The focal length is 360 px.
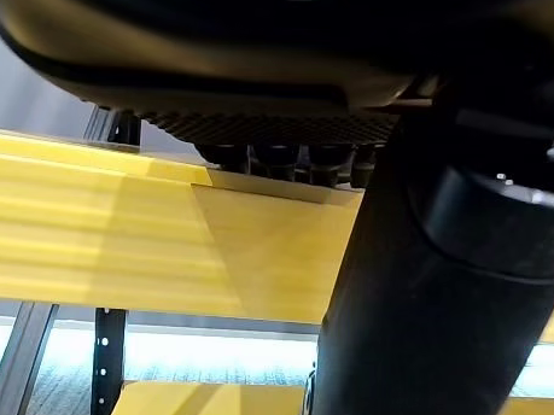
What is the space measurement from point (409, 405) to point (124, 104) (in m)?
0.074

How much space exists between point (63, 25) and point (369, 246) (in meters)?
0.058

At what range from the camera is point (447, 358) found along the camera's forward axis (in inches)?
2.27

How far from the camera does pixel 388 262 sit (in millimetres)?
62

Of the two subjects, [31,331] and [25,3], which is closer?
[25,3]

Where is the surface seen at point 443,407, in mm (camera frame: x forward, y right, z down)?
(61, 29, 35)

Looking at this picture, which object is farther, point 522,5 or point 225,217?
point 225,217

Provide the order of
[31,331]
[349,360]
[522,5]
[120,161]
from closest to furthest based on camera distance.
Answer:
[522,5] → [349,360] → [120,161] → [31,331]

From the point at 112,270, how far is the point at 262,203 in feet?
0.177

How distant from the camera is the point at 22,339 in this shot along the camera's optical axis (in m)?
0.405

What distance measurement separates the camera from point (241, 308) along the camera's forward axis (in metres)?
0.125

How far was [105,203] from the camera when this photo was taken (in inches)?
4.60

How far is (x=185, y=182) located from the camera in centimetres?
11.7

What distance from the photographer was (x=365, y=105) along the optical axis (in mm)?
63

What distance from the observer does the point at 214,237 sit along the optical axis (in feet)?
0.395

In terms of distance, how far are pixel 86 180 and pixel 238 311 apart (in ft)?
0.206

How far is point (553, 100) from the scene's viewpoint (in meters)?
0.050

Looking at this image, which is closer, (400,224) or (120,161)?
(400,224)

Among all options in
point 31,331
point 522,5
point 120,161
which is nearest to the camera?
point 522,5

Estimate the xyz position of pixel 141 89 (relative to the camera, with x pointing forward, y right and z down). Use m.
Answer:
(0.063, -0.022, -0.019)

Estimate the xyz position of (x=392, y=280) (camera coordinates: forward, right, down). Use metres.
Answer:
(0.061, 0.020, 0.013)

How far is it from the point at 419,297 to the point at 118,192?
94mm
